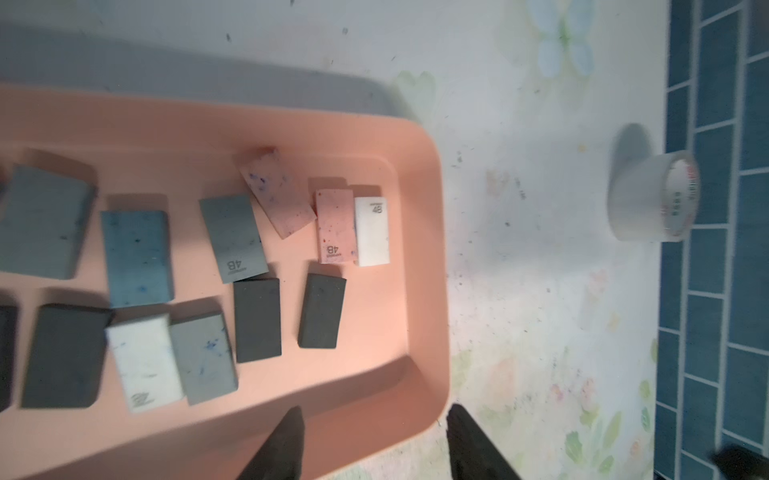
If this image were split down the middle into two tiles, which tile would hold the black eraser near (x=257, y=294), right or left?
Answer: left
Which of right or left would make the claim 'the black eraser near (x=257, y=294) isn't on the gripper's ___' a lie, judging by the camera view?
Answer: left
